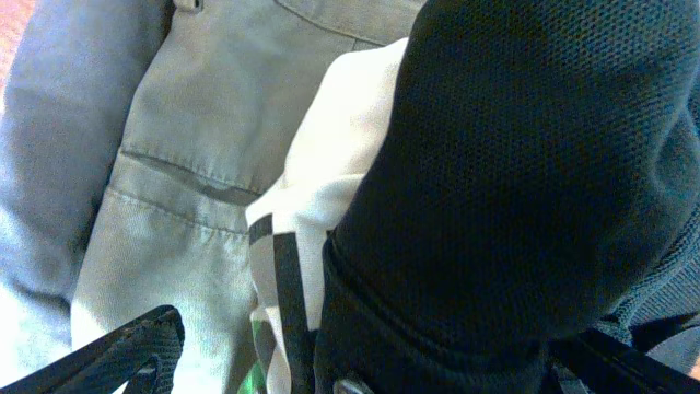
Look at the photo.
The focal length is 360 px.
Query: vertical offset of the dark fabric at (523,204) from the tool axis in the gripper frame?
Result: Roughly 4.6 centimetres up.
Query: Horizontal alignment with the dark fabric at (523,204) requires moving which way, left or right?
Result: Going by the photo, right.
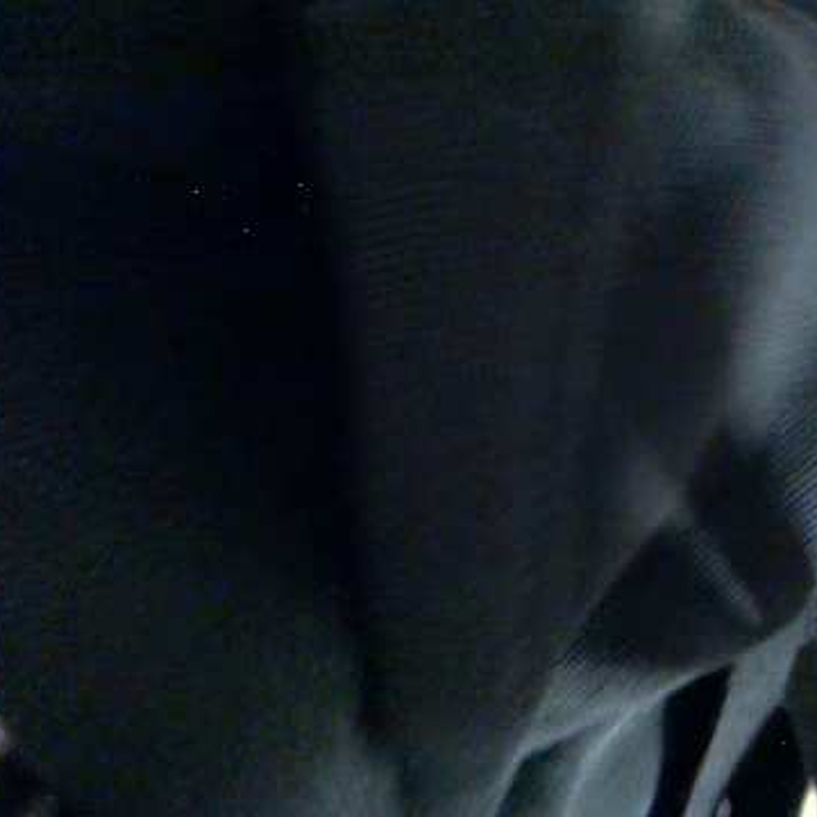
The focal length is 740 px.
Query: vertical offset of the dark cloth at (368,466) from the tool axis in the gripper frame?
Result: Roughly 3.4 centimetres up.
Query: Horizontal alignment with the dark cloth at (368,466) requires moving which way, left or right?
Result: Going by the photo, left.
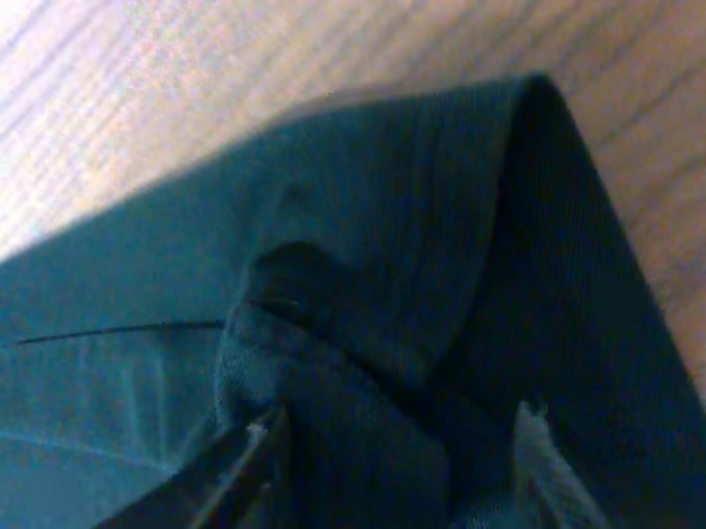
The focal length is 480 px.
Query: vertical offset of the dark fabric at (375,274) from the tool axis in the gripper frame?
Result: Roughly 2.4 centimetres up.
